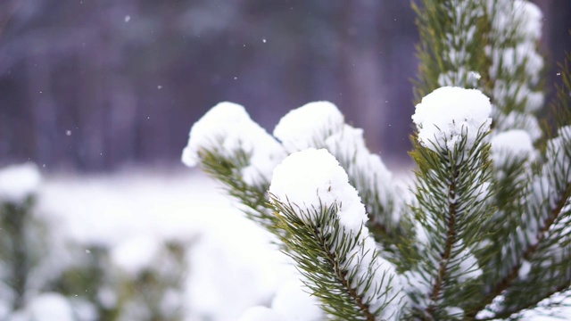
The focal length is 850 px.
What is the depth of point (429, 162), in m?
0.659
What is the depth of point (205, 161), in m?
0.800
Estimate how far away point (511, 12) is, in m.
0.890
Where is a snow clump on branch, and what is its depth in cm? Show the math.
Location: (234, 140)
Edges: (193, 125), (281, 160)
Apparent size = sqrt((281 - 193)^2 + (160 - 125)^2) = 95 px
Real size ≈ 9.0 cm
Depth = focal length * real size / apparent size = 850 * 9.0 / 95 = 80.5 cm
